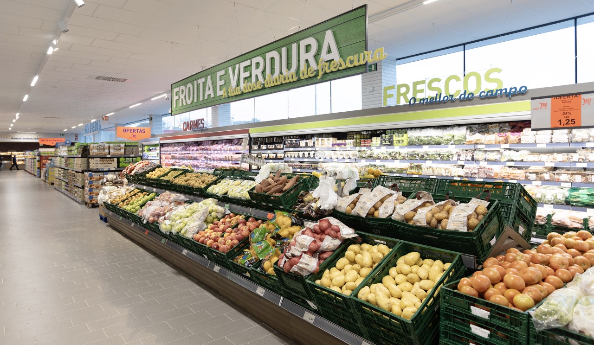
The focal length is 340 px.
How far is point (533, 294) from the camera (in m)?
1.640
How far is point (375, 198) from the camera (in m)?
2.701
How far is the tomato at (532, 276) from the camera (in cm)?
175.9
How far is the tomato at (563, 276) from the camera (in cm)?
183.1
